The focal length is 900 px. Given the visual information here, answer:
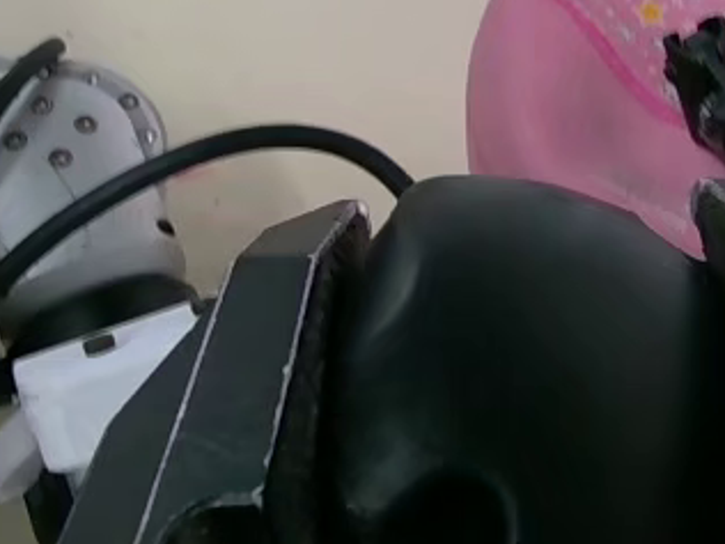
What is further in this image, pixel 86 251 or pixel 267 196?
pixel 267 196

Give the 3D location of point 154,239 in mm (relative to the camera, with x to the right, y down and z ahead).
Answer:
(-52, -9, 233)

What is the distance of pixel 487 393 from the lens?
69 millimetres

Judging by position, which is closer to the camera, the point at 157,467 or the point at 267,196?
the point at 157,467

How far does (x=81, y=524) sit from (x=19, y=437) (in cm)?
17.0

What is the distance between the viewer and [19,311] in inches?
8.76

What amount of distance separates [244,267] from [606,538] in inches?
1.43

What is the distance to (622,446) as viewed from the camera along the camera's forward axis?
69 millimetres

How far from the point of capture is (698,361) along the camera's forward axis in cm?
7.4

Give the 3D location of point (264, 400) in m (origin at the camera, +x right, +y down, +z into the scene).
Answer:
(-0.007, 0.009, 0.065)

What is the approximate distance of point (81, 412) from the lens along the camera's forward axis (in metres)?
0.210

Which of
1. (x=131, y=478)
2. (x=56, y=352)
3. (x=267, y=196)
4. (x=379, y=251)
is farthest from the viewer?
(x=267, y=196)

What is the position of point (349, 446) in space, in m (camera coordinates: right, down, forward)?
(-0.001, 0.013, 0.071)

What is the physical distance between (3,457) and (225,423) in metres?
0.176

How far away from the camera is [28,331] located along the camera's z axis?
0.223 metres

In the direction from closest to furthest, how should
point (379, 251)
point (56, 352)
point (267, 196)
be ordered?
point (379, 251) < point (56, 352) < point (267, 196)

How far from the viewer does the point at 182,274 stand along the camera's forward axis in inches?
9.60

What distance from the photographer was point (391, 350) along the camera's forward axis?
0.240ft

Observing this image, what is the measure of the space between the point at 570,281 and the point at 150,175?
0.148 m

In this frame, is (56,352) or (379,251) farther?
(56,352)

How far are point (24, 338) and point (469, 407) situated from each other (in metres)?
0.178

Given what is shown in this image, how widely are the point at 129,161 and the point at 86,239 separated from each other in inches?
1.05

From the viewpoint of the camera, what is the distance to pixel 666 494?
0.068 m
